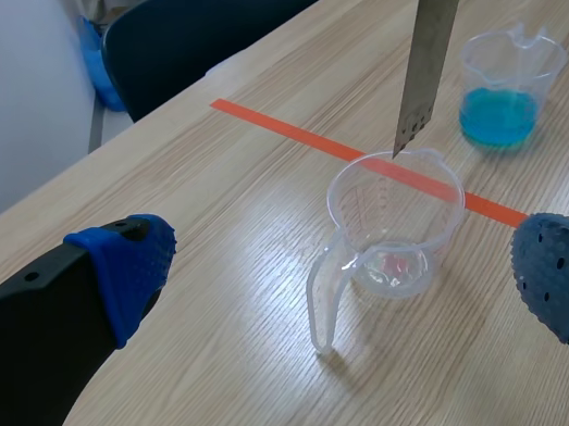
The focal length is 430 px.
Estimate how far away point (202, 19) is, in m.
0.691
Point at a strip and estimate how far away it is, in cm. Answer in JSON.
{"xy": [429, 185], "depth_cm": 33.8}
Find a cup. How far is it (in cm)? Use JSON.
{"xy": [510, 70], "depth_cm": 45.3}
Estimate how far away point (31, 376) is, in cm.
7.2
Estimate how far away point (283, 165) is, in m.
0.463
